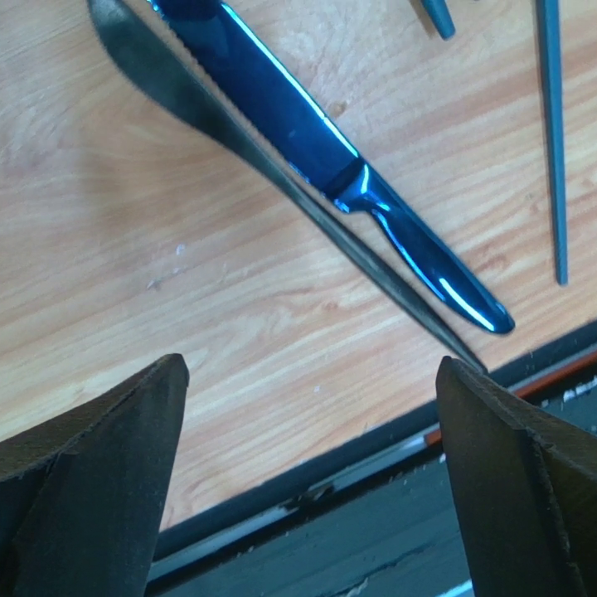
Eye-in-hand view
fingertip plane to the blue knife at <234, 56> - 8.0cm
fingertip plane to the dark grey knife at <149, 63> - 7.5cm
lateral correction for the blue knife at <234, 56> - left
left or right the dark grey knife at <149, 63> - left
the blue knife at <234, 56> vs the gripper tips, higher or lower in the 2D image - higher
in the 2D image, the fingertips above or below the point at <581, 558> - above
